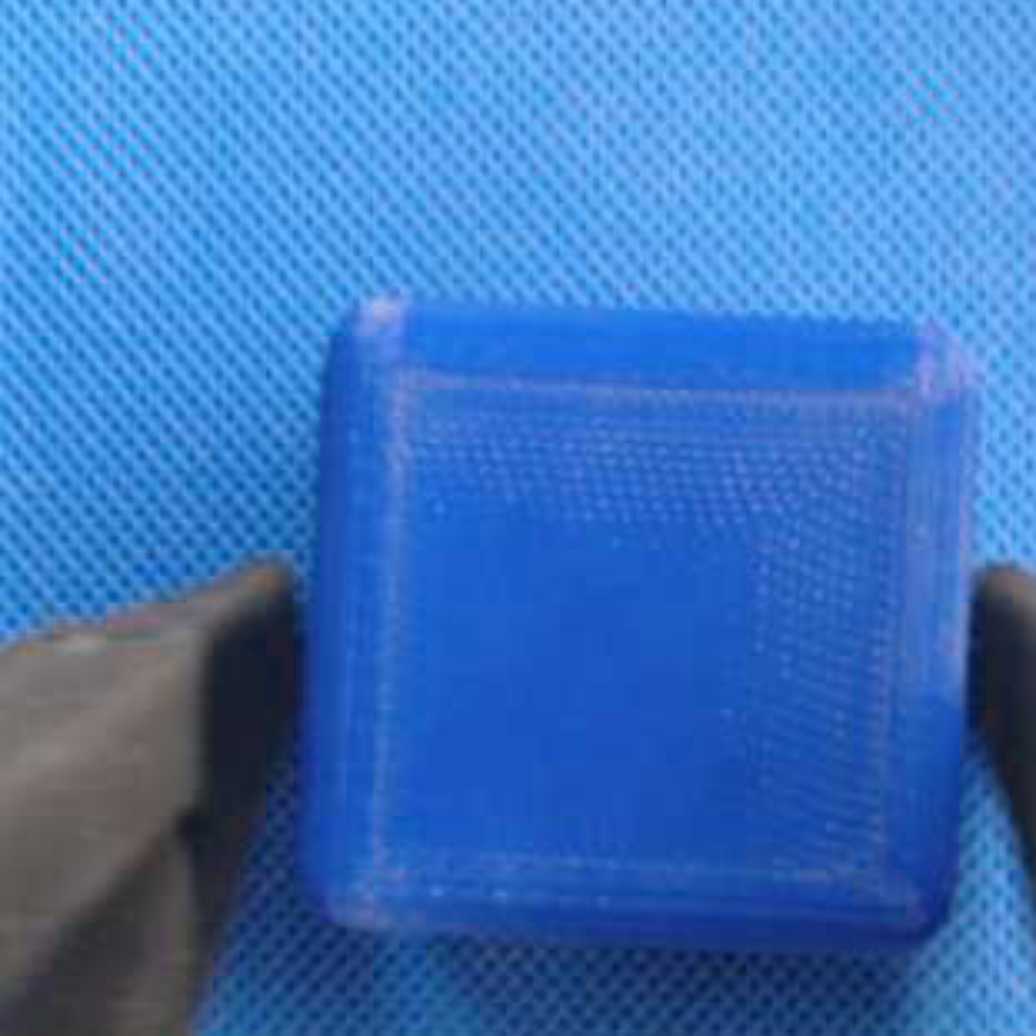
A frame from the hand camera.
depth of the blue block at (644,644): 13.7cm
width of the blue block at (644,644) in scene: 4.3cm
